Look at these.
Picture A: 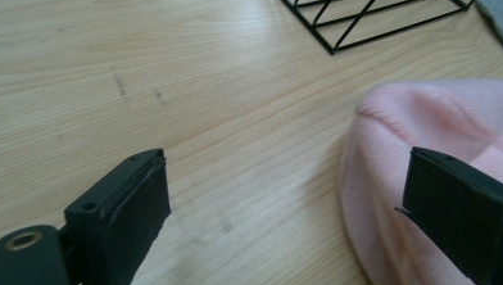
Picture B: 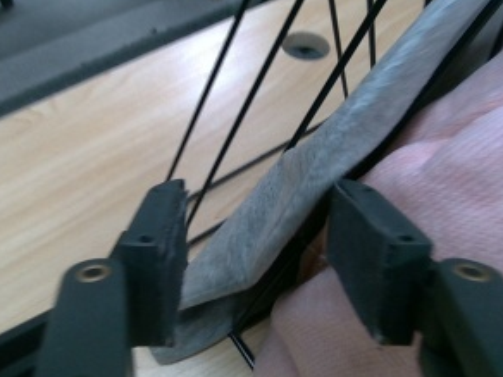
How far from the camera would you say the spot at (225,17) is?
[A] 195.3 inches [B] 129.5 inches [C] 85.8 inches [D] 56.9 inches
D
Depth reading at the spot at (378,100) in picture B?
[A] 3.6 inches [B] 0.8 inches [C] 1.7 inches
A
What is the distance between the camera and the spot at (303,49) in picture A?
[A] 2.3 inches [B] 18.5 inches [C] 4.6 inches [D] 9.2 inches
D
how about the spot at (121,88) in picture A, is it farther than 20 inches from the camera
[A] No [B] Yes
A
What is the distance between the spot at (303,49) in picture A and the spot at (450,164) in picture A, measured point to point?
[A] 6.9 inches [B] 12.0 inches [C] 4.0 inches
A
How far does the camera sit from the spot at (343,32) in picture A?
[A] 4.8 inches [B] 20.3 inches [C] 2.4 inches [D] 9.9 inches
D
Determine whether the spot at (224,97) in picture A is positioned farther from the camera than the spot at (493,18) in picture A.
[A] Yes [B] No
B
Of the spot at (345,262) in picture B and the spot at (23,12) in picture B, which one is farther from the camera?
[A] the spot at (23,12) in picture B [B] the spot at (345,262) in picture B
A
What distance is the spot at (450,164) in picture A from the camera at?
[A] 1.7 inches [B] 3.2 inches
B
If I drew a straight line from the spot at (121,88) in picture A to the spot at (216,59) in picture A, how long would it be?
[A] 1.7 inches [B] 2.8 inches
B
